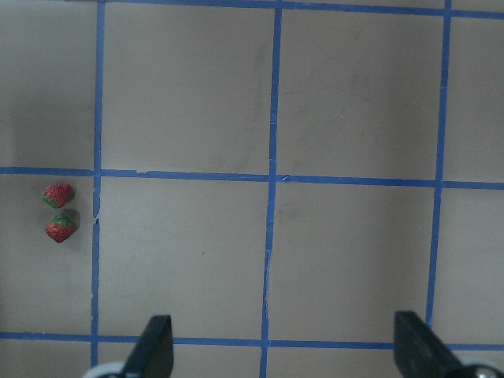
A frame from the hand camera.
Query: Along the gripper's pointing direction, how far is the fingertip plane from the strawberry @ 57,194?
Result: About 320 mm
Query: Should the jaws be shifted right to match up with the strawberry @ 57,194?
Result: No
